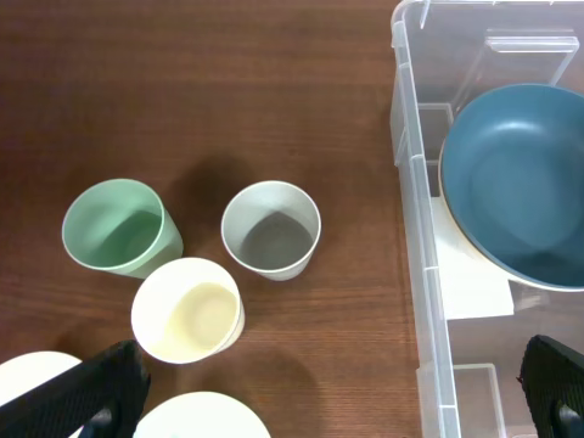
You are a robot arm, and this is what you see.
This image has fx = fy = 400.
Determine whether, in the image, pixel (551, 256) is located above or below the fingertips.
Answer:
Above
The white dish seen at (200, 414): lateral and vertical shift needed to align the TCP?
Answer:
Left: 0.111 m and down: 0.207 m
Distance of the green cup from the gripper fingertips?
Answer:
Around 0.338 m
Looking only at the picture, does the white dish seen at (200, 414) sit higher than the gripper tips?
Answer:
No
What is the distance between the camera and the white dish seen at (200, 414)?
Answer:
Around 0.316 m
